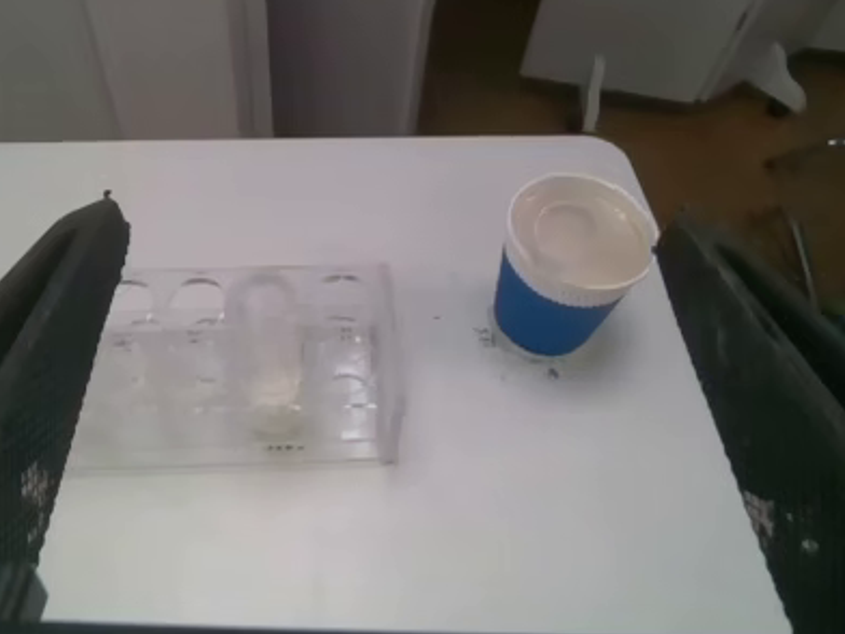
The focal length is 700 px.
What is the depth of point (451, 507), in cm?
35.6
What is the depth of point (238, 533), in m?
0.345
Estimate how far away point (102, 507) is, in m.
0.351
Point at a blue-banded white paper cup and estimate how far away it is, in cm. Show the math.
Position in the image: (580, 229)
Endpoints: (562, 354), (589, 177)
Size in pixels = sqrt((589 - 562)^2 + (354 - 177)^2) = 179 px
Actual size: about 9.9 cm
Depth = focal length * actual size / size in pixels = 700 * 9.9 / 179 = 38.7 cm
